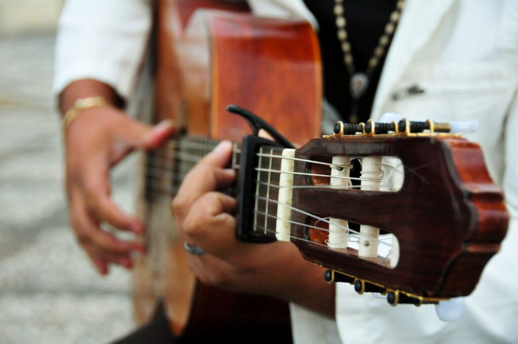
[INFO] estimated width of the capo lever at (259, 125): 13mm
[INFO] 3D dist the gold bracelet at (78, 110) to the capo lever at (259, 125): 423mm
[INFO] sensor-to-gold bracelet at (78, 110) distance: 909mm
